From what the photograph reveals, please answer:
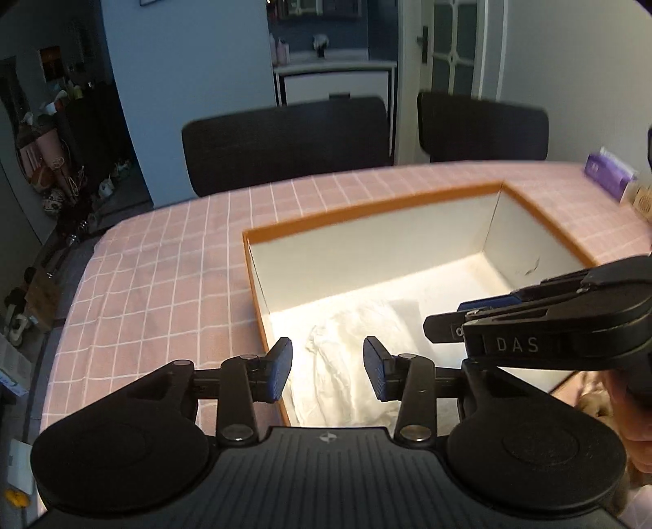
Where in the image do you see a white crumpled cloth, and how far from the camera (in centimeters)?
(350, 358), 26.7 centimeters

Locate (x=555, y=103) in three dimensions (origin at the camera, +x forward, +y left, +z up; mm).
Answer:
(675, -752, 562)

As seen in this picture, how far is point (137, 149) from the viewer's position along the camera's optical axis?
1.454 metres

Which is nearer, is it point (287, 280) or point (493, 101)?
point (287, 280)

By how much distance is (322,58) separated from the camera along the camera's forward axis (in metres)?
1.811

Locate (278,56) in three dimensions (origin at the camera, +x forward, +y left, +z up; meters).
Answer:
(1.676, 0.339, 1.472)

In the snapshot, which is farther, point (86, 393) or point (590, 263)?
point (86, 393)

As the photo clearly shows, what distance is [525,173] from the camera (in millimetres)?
553

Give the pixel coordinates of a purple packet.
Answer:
(607,174)

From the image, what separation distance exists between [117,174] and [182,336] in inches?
116.15

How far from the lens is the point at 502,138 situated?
62.4cm

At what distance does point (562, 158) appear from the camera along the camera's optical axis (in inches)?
29.19

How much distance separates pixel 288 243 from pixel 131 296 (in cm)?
24.5

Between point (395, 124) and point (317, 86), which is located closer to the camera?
point (317, 86)

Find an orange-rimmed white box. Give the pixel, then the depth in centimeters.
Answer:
[366,212], 27.1 centimeters

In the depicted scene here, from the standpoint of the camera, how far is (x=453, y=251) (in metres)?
0.349

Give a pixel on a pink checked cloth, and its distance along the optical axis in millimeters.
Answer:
[162,277], 364 millimeters

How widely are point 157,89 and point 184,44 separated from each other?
0.297m

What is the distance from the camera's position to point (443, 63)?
50.99 inches

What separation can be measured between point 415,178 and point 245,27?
55.62 inches

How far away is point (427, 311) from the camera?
1.021 feet
